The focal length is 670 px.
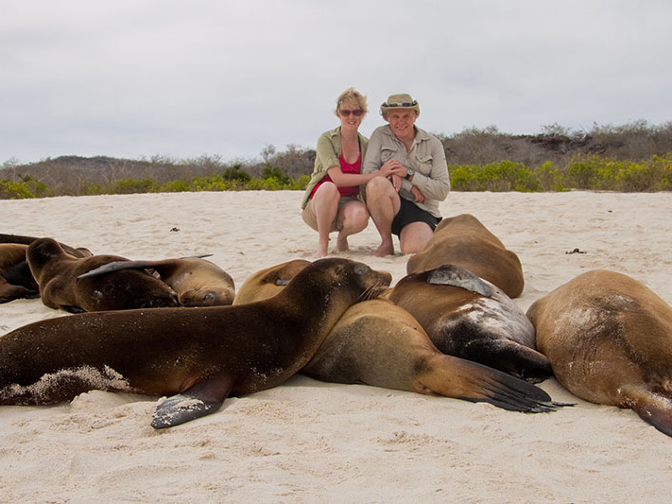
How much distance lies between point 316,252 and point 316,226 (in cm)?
38

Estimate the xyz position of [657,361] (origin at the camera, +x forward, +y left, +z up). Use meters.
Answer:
(3.10, -1.48, -0.50)

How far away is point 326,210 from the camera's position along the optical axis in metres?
8.20

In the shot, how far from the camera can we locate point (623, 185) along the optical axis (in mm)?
15866

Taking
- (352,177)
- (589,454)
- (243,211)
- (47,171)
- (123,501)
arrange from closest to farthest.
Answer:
(123,501)
(589,454)
(352,177)
(243,211)
(47,171)

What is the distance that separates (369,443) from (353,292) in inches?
58.3

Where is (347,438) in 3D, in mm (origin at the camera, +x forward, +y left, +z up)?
(2817, -48, -783)

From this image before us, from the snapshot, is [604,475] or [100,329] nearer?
[604,475]

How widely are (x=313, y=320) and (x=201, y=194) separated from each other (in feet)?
38.3

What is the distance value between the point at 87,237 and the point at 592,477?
919 cm

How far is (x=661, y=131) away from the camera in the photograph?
35389mm

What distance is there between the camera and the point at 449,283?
4385 mm

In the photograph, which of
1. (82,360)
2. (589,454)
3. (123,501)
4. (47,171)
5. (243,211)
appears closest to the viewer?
(123,501)

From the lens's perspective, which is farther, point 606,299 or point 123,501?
point 606,299

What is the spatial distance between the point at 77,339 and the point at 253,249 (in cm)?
570

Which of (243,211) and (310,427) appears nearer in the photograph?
(310,427)

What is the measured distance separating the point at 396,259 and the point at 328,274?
3.90 meters

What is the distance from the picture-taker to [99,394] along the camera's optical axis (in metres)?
3.29

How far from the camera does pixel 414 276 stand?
4.62m

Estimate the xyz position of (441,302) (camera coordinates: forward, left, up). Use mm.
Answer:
(4205, -662, -314)

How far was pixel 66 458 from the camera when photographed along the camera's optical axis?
257cm

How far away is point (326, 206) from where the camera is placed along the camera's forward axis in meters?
8.19

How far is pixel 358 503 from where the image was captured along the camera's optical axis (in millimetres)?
2150
